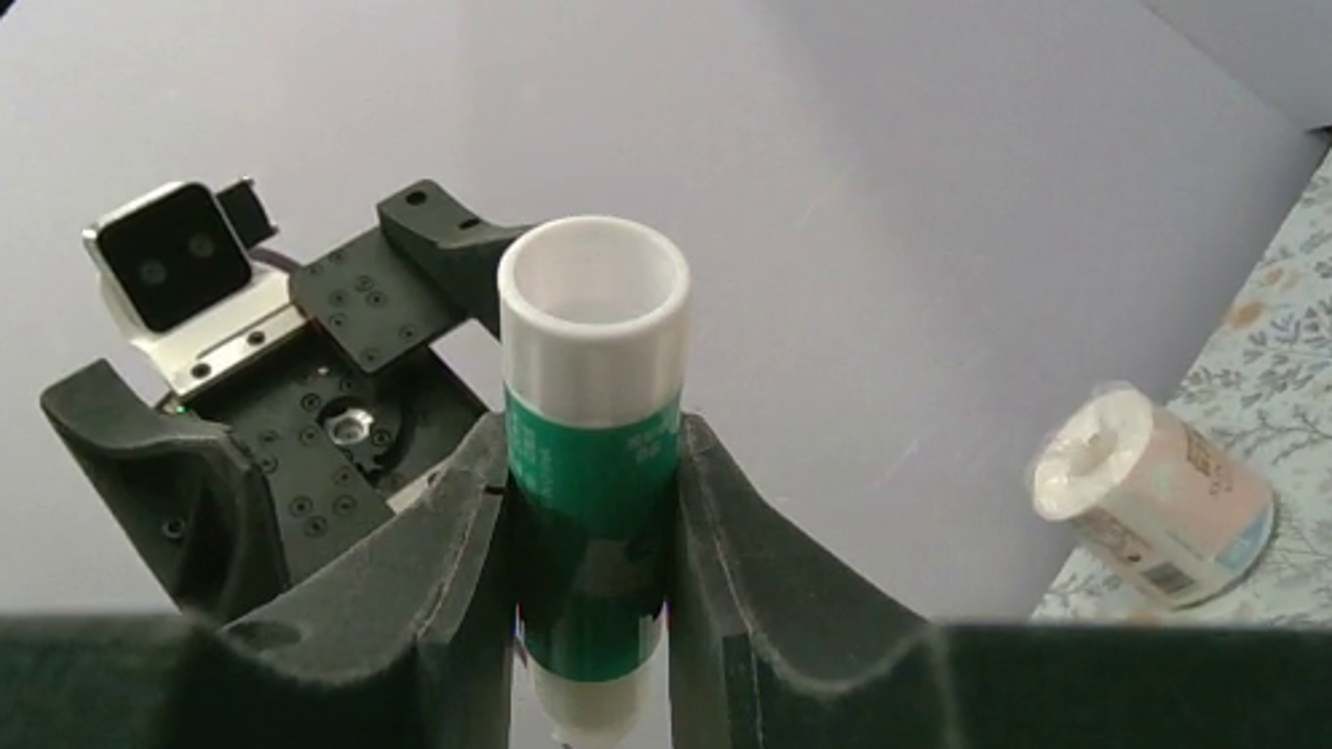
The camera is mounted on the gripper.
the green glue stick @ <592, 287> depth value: 11.1 centimetres
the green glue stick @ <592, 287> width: 1.8 centimetres
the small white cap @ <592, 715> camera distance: 14.0 centimetres
